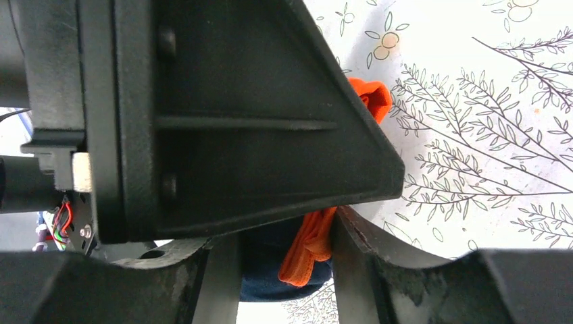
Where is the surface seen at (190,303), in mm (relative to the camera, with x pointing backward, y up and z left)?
(-65, -31, 22)

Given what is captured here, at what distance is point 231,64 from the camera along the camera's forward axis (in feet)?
0.222

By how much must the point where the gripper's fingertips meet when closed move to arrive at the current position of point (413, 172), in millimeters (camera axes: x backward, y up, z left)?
(-4, 15, -66)

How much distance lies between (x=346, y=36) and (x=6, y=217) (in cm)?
58.1

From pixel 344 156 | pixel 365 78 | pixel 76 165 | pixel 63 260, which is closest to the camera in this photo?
pixel 63 260

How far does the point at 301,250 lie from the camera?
11.8 cm

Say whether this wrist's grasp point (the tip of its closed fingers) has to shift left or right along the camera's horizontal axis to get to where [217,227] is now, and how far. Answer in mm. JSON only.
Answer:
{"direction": "left", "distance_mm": 17}

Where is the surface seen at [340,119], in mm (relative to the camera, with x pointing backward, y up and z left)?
(-83, 13, -15)

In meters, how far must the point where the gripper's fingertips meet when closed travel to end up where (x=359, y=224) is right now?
0.054

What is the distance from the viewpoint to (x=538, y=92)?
0.128m

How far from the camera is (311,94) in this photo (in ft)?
0.254

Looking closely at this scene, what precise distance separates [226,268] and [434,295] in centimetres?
6.9

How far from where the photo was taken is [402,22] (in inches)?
6.34

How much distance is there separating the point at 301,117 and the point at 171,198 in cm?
3.8

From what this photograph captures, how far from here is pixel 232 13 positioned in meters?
0.065

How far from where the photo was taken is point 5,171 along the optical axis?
293 millimetres

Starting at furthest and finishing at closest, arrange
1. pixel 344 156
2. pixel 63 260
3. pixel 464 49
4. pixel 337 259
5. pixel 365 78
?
pixel 365 78 > pixel 464 49 > pixel 337 259 > pixel 344 156 > pixel 63 260

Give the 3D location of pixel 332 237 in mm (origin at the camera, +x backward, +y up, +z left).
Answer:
(-124, -30, -18)

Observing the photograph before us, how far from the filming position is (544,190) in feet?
0.410

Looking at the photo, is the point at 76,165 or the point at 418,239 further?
the point at 418,239

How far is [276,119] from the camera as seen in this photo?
7.4 centimetres

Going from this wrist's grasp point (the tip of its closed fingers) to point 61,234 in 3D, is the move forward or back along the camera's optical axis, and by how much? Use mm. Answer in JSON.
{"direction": "forward", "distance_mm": 198}

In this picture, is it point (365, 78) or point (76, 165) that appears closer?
point (76, 165)

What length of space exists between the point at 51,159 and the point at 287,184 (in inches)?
2.17

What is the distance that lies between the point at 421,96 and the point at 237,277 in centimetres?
12.7

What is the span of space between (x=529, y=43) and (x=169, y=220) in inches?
6.51

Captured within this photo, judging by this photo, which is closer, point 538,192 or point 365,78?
point 538,192
